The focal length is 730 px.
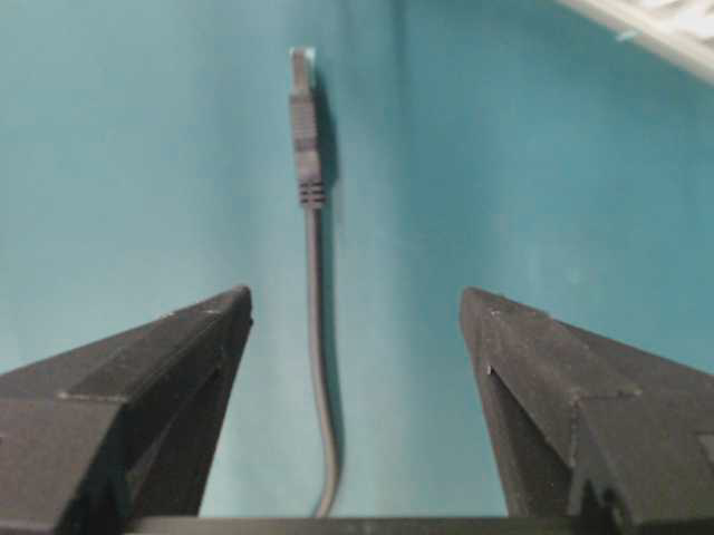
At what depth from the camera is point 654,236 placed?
0.228 meters

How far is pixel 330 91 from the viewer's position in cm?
21.3

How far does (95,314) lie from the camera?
240mm

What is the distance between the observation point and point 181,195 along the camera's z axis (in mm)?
226

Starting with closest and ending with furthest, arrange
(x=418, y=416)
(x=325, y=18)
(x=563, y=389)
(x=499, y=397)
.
(x=563, y=389), (x=499, y=397), (x=325, y=18), (x=418, y=416)

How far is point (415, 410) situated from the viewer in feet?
0.817

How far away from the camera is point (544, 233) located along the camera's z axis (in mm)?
227

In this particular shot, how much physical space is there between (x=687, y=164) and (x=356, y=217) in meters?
0.103

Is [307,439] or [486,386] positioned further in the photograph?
[307,439]

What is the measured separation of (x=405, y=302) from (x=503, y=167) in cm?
5.3

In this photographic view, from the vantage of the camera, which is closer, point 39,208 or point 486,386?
point 486,386

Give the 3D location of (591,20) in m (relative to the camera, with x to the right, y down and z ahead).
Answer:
(0.066, -0.072, 0.203)

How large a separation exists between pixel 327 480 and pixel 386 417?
3.2 cm

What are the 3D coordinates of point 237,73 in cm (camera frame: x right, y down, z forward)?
(-3.5, -6.0, 21.2)

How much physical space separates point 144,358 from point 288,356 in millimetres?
143

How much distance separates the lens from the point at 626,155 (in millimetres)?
220

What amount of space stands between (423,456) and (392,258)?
75 millimetres

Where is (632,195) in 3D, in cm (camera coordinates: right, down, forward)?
(8.5, -2.5, 22.4)

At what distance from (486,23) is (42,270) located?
0.160m

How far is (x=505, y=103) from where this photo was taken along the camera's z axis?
0.702 feet

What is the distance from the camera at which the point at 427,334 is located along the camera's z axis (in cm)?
23.9

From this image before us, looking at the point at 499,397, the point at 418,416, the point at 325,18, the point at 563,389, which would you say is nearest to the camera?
the point at 563,389

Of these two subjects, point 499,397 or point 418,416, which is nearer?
point 499,397
